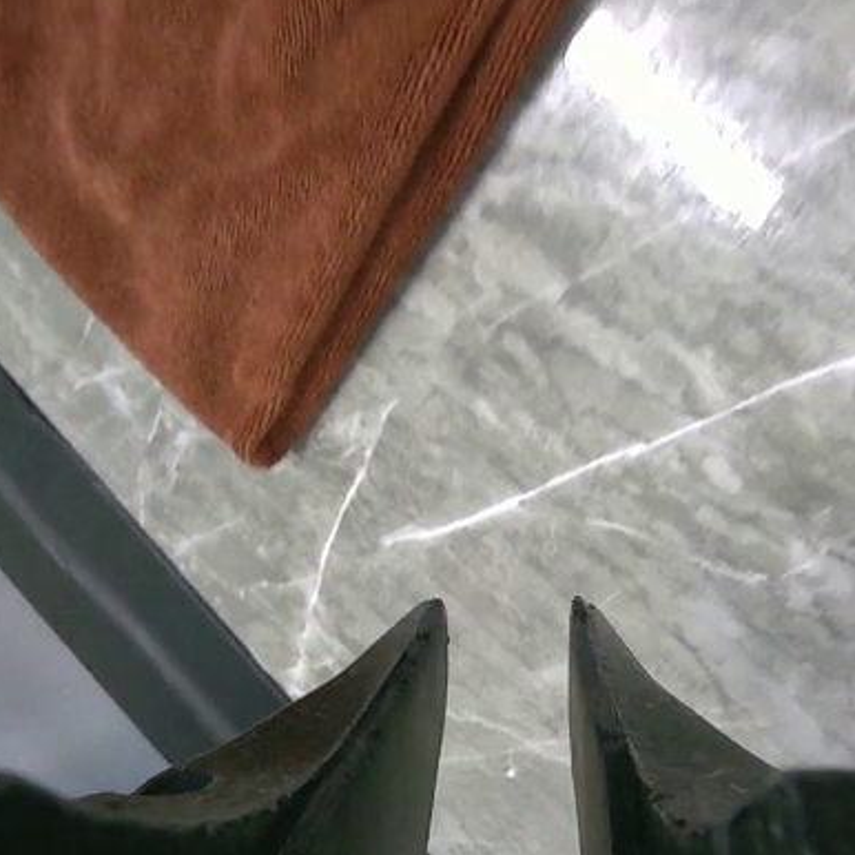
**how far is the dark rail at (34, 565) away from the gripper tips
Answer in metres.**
about 0.341 m

